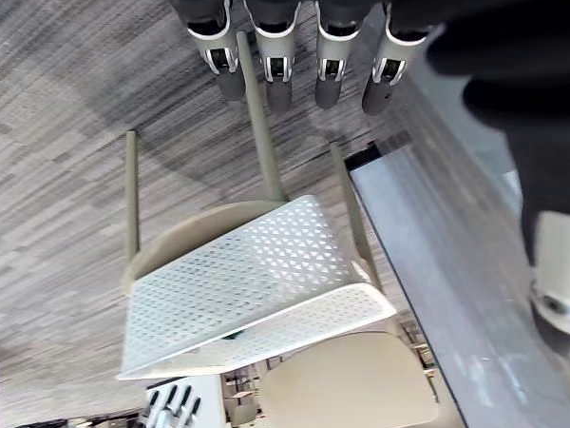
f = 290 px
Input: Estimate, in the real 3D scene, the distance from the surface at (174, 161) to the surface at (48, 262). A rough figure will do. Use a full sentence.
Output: A string stretched from the surface at (174, 161) to the surface at (48, 262) would measure 671 mm.
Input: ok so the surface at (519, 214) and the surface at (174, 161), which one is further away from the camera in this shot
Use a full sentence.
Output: Between the surface at (519, 214) and the surface at (174, 161), the one lying at greater depth is the surface at (174, 161).
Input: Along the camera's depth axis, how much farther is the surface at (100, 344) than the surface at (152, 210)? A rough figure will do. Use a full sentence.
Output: Subtracting the depth of the surface at (152, 210) from that of the surface at (100, 344) gives 910 mm.
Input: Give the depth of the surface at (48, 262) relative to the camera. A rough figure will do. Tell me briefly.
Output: The depth of the surface at (48, 262) is 1055 mm.
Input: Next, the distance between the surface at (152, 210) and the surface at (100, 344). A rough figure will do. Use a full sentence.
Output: The segment joining the surface at (152, 210) and the surface at (100, 344) has a length of 1453 mm.
